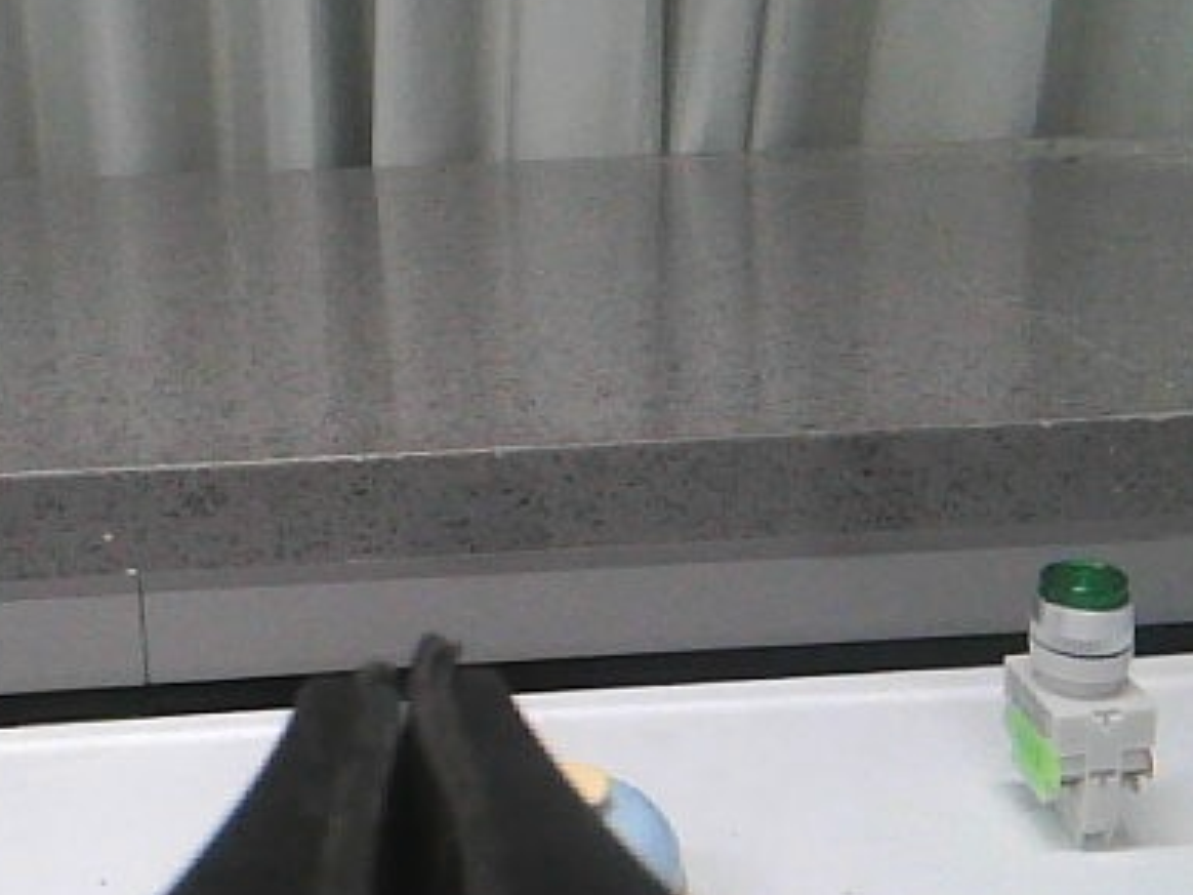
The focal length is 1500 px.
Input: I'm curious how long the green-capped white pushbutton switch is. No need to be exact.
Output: 3 in
